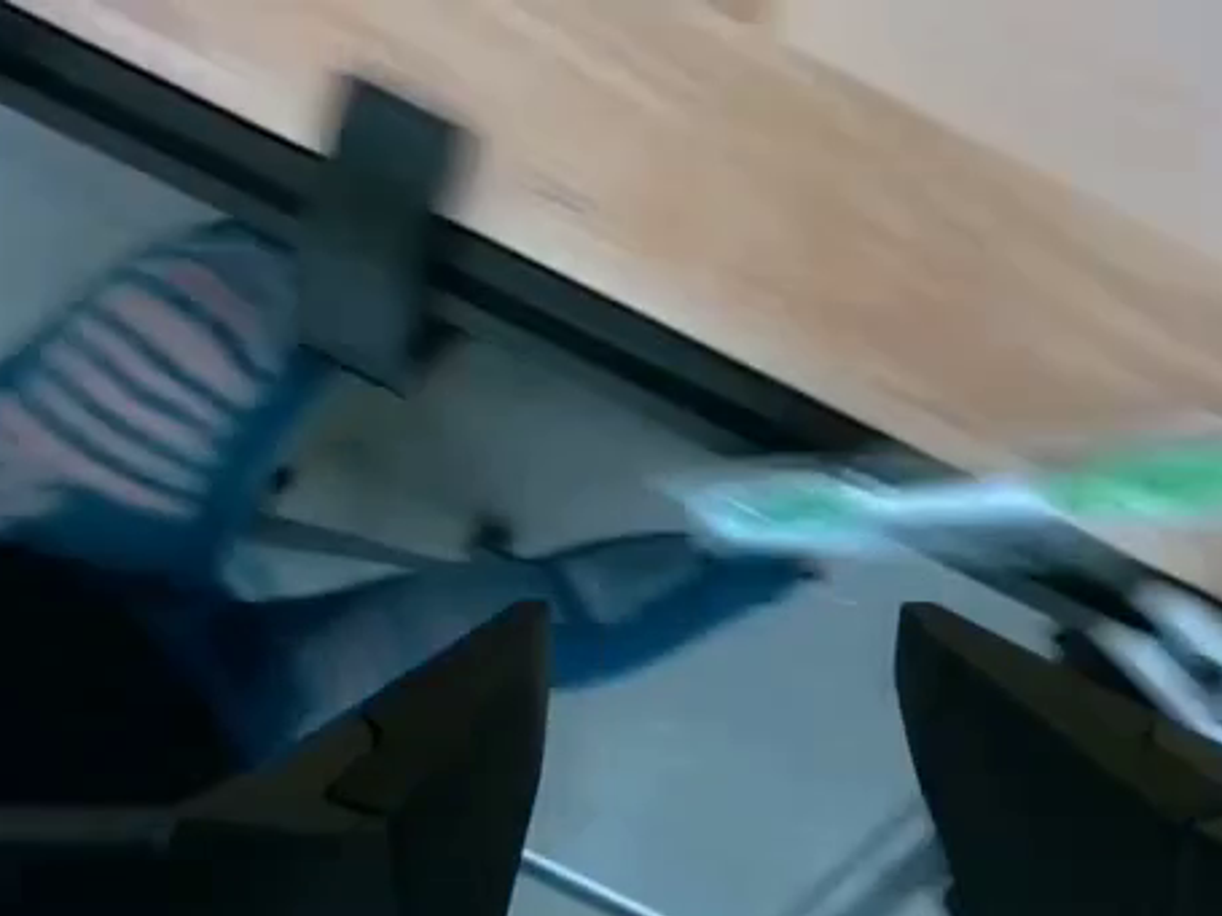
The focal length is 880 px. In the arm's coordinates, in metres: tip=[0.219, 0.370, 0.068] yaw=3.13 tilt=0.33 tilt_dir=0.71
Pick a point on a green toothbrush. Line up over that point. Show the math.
Green toothbrush: at (1072, 495)
Going straight down, the gripper lands at: (791, 386)
Error right in the picture ≈ 0.054 m
Error up in the picture ≈ -0.014 m
Picture right, in the arm's axes = (cos(yaw), sin(yaw)) = (cos(3.13), sin(3.13)) = (-1.000, 0.012)
Picture up, in the arm's axes = (-sin(yaw), cos(yaw)) = (-0.012, -1.000)
Move = error right × picture right + error up × picture up = 0.054 × (-1.000, 0.012) + (-0.014) × (-0.012, -1.000) = (-0.054, 0.015) m
Goal = tip + move = (0.219, 0.370) + (-0.054, 0.015) = (0.165, 0.385) m
Length of the move = √((-0.054)² + 0.015²) = 0.056 m
Lined up before moving (within 0.02 m)? 0.056 ≥ 0.02, so no
